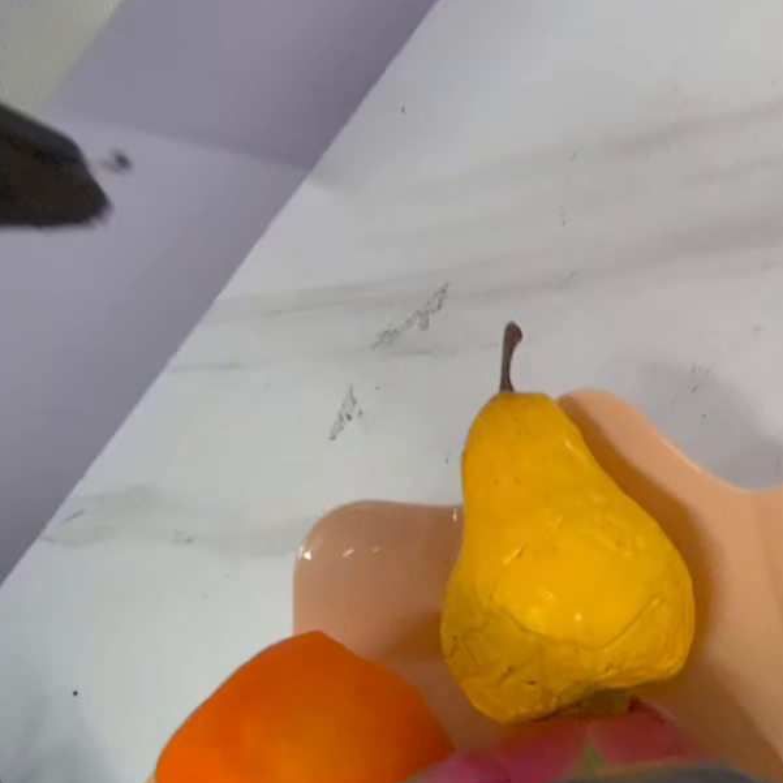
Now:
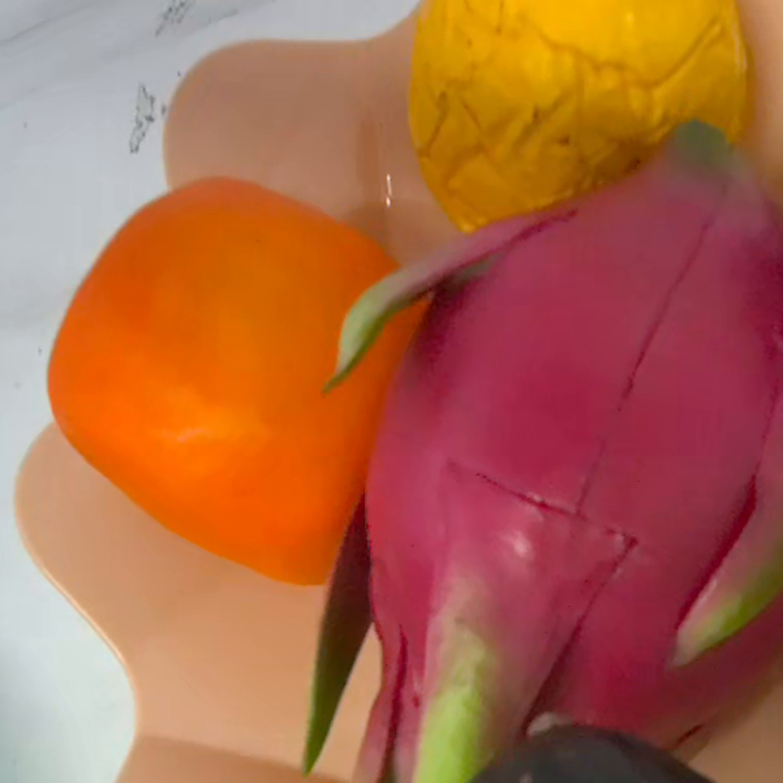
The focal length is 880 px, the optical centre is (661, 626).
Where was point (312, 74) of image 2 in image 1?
[421, 515]
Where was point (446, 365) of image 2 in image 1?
out of view
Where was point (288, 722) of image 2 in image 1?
out of view
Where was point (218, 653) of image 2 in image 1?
out of view
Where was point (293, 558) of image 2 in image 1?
out of view
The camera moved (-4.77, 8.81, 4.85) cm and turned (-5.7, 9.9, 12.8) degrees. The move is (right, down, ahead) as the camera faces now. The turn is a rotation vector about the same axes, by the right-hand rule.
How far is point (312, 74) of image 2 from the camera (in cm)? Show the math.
Same point in image 1: (421, 515)
Lens distortion: small, but non-square pixels can throw off triangulation
Estimated depth ≈ 21.3 cm
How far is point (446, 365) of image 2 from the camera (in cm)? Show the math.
Same point in image 1: out of view, so can't triangulate
Estimated depth ≈ 13.6 cm
